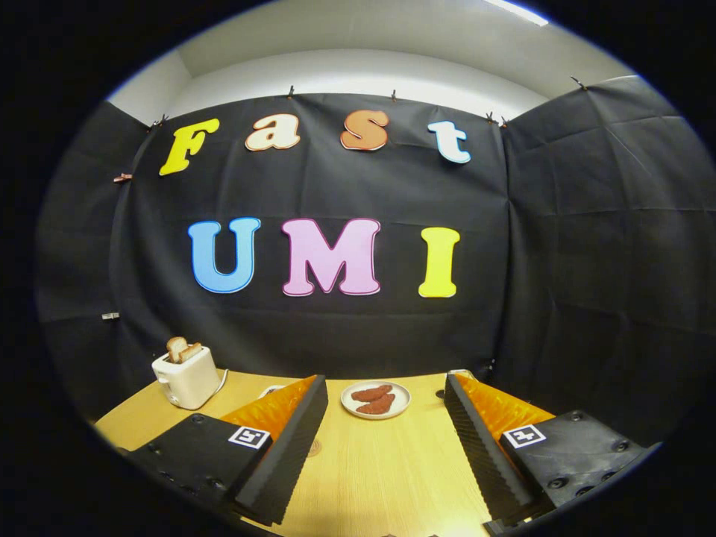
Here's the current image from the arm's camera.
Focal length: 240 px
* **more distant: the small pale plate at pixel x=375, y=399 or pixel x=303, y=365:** pixel x=303, y=365
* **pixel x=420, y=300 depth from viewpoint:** 35 inches
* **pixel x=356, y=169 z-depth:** 35 inches
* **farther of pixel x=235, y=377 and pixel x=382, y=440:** pixel x=235, y=377
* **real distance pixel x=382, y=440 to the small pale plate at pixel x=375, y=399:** 7 inches
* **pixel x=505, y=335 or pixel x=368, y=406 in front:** pixel x=368, y=406
